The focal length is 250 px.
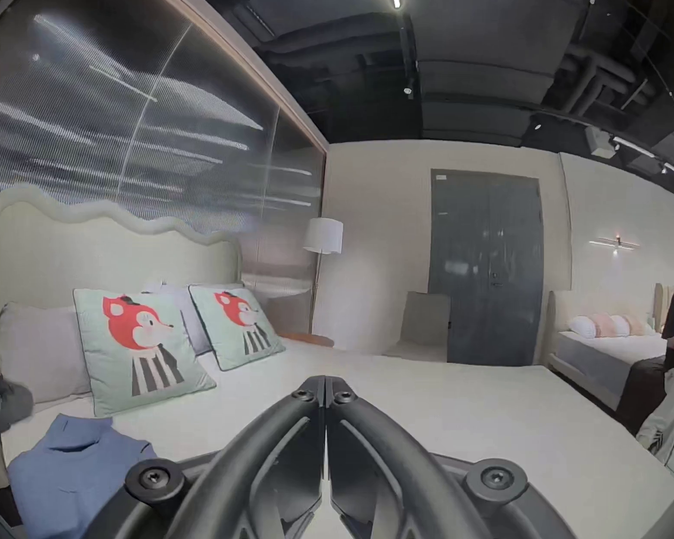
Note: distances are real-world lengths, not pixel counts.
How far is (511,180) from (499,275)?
1180 millimetres

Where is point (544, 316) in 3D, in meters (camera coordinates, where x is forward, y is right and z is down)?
(2.177, 2.446, 0.545)

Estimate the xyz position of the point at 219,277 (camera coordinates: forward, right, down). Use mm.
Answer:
(1406, -726, 45)

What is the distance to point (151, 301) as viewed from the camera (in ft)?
2.22

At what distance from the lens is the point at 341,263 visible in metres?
2.98

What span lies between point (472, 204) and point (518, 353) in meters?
1.85

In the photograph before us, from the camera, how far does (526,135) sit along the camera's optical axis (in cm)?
228.9

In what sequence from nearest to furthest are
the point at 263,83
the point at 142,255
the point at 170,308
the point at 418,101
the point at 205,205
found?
1. the point at 170,308
2. the point at 142,255
3. the point at 205,205
4. the point at 263,83
5. the point at 418,101

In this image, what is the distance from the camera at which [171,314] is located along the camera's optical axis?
72.1 cm

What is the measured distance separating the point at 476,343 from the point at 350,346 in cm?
150.6

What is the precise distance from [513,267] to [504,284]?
23.5 cm

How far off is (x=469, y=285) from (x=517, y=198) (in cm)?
124.2

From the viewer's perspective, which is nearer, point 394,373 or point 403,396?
point 403,396

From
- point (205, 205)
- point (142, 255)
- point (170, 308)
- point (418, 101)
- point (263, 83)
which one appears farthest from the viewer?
point (418, 101)

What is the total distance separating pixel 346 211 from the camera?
3.01 metres

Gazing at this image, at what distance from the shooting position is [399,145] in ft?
9.35

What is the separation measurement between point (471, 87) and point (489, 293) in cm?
217.7

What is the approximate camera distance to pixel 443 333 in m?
1.75

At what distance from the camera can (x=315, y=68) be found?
259.3cm

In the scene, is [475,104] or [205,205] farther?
[475,104]

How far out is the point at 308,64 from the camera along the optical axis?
2.49 meters

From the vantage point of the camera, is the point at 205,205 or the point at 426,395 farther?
the point at 205,205

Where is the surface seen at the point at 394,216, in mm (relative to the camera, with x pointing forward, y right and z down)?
(2823, 688, -634)
